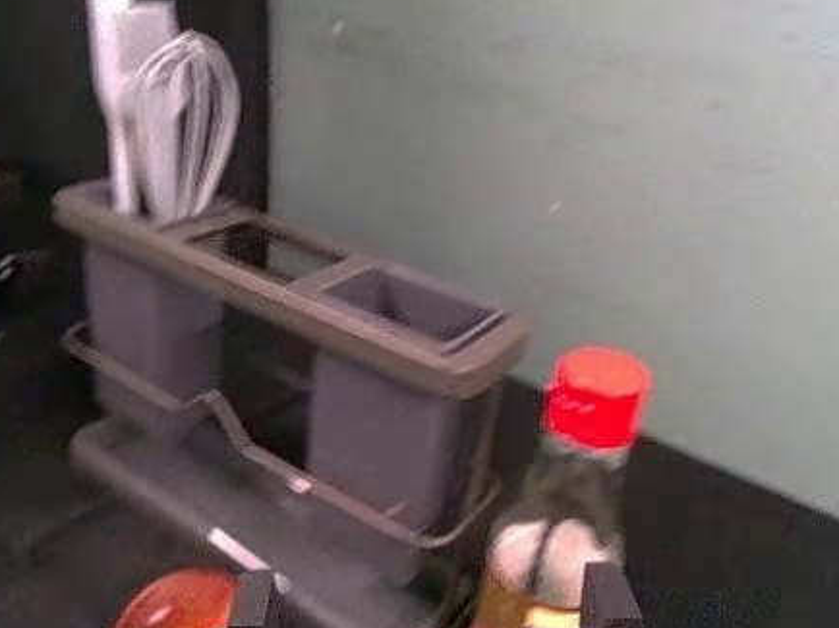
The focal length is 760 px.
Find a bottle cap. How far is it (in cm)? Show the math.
Location: (600, 385)
Opposite edges: (582, 442), (611, 348)
Apparent size = √((611 - 582)² + (442 - 348)²) = 98 px
Actual size ≈ 3.4 cm
Distance from the camera = focal length × actual size / apparent size = 760 × 3.4 / 98 = 26.4 cm
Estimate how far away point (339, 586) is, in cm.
36.3
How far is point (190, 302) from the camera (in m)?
0.38
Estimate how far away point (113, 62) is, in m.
0.35
